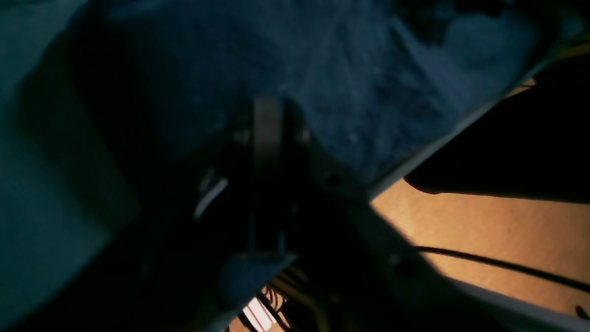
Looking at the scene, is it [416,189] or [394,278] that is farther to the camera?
[416,189]

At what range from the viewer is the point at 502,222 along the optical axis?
1.542m

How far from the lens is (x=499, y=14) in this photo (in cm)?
26.2

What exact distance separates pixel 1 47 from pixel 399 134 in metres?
0.194

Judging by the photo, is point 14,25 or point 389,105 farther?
point 389,105

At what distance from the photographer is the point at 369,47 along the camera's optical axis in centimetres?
20.9

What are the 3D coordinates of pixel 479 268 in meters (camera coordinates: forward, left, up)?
(1.452, -0.709, -0.397)

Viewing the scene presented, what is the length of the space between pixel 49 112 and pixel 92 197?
4.0 cm

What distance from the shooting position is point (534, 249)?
5.422 feet

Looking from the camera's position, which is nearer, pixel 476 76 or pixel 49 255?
pixel 49 255

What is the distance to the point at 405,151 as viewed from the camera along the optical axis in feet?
0.677

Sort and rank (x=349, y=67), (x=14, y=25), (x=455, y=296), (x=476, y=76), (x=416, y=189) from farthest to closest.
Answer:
(x=416, y=189), (x=476, y=76), (x=349, y=67), (x=14, y=25), (x=455, y=296)

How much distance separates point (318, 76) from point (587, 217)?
2.220 metres

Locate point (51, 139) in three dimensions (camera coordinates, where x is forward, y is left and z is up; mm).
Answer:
(145, 104, 11)

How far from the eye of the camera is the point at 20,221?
140 mm

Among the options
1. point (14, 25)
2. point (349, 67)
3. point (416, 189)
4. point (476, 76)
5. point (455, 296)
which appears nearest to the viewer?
point (455, 296)

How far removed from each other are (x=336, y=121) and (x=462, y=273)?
1419 mm

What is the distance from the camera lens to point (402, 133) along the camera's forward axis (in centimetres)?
20.7

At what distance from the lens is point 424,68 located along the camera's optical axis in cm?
22.5

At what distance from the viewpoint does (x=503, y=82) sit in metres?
0.267

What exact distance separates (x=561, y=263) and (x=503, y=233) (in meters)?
0.470

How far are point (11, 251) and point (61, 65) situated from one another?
8.1 centimetres

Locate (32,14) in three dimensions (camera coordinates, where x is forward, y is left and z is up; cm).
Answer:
(14.0, 11.1, 6.4)
